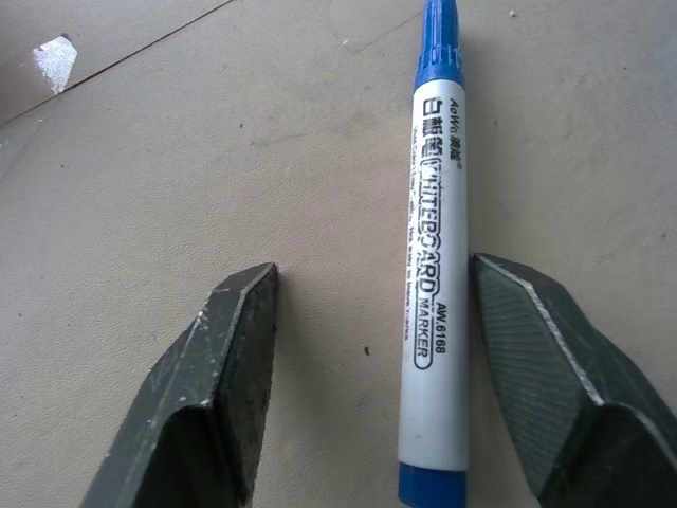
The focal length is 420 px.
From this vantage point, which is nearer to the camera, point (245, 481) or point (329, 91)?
point (245, 481)

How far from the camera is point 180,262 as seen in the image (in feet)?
0.362

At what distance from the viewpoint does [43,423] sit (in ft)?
0.326

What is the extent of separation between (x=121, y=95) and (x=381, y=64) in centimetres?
8.4

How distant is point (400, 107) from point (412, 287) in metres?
0.056

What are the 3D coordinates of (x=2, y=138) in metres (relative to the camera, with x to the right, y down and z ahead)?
(-0.110, -0.038, 0.135)

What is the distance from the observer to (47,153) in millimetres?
130

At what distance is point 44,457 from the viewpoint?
97 millimetres

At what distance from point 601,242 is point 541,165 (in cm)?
2.4

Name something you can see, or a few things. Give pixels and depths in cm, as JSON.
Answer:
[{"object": "blue-capped whiteboard marker", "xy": [436, 254], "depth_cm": 9.4}, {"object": "desk", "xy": [159, 159], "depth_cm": 12.3}]

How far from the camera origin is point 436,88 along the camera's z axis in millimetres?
106

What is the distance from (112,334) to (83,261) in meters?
0.024

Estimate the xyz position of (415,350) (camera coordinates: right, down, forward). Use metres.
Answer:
(0.016, 0.020, 0.089)

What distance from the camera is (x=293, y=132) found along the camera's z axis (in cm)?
12.1

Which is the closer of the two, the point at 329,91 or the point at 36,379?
the point at 36,379

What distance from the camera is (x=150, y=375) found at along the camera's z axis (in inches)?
2.50

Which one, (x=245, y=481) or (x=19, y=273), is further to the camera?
(x=19, y=273)

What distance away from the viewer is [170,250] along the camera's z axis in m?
0.112
